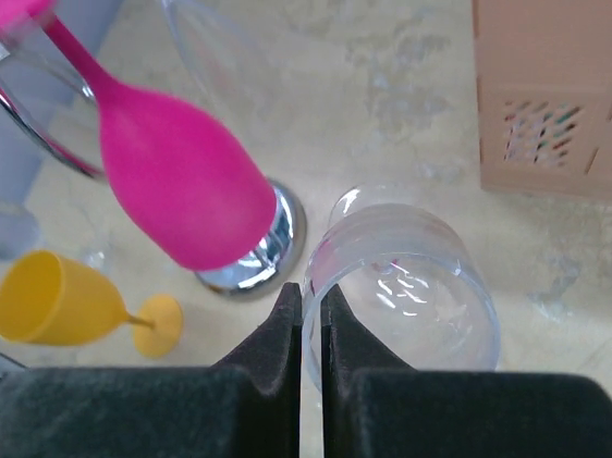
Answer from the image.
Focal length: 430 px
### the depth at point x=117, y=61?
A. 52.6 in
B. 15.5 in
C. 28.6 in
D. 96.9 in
C.

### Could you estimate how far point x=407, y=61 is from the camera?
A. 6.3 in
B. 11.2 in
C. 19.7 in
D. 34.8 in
C.

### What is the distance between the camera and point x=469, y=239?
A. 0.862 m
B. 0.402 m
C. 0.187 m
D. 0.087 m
B.

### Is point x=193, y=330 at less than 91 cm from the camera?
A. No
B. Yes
B.

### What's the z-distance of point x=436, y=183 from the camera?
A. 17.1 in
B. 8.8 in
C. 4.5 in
A.

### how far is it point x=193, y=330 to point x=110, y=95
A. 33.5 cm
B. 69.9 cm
A.

